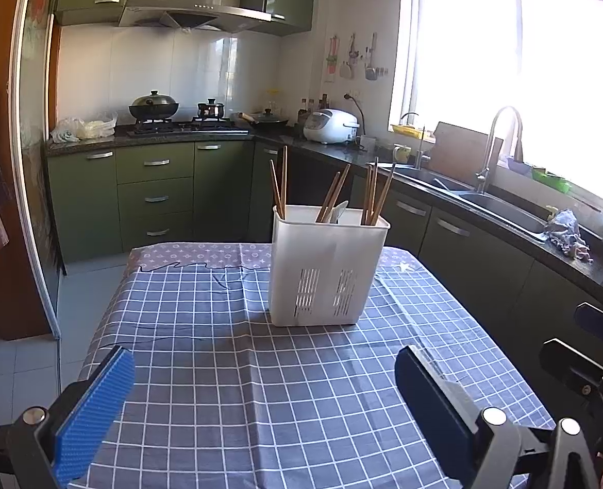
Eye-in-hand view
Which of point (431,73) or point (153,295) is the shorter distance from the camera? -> point (153,295)
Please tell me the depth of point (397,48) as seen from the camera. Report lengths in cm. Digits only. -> 156.7
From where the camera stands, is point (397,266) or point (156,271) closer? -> point (156,271)
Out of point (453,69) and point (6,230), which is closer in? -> point (6,230)
